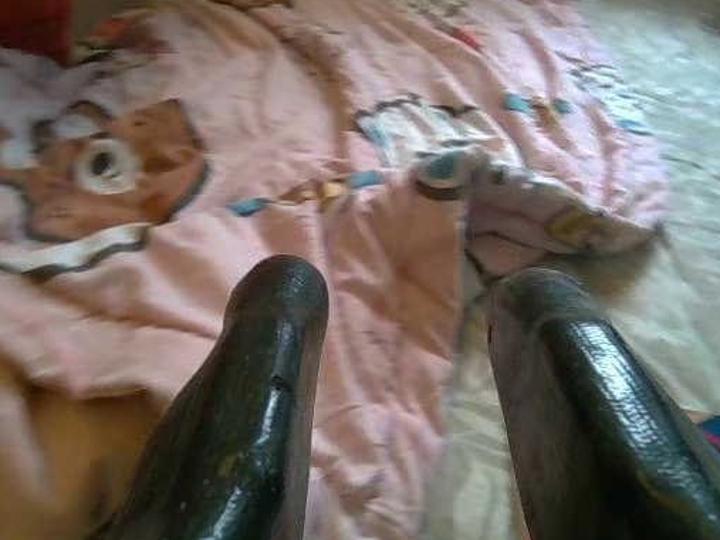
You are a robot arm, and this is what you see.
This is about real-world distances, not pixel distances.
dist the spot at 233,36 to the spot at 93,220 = 15 inches.
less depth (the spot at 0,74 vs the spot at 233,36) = The spot at 0,74.
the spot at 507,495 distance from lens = 14 inches.
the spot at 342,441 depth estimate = 12 inches.
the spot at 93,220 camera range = 17 inches.
